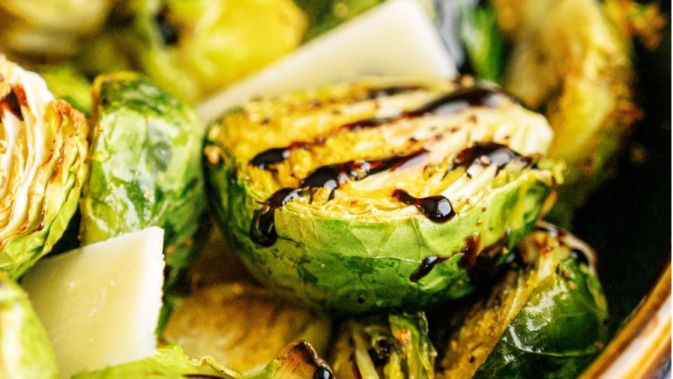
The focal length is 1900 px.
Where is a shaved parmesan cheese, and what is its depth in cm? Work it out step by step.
Position in the image: (350, 56)
Endpoints: (198, 107), (436, 31)
Size in pixels = √((436 - 198)² + (107 - 31)²) = 250 px
True size ≈ 2.9 cm
Depth = focal length × true size / size in pixels = 1900 × 2.9 / 250 = 22.0 cm
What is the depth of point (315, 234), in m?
0.197
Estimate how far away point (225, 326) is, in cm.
20.8
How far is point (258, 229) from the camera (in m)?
0.201
